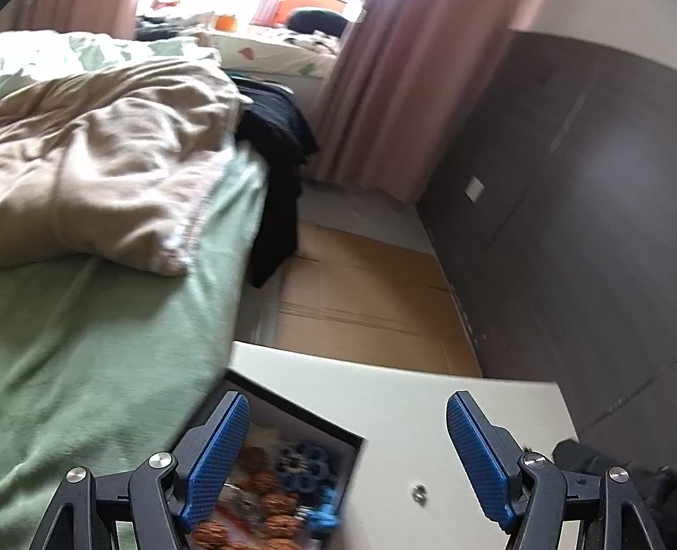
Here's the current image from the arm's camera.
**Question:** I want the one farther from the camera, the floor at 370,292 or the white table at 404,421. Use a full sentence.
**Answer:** Out of the floor at 370,292 and the white table at 404,421, the one further from the camera is the floor.

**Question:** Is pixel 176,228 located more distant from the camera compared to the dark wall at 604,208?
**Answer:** no

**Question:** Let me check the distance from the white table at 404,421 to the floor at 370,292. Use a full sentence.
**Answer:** The 3D distance between the white table at 404,421 and the floor at 370,292 comes to 833 millimetres.

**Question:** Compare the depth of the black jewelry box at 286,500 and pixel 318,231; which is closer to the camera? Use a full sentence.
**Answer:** The black jewelry box at 286,500 and pixel 318,231 differ in depth, and the closer of them is the black jewelry box at 286,500.

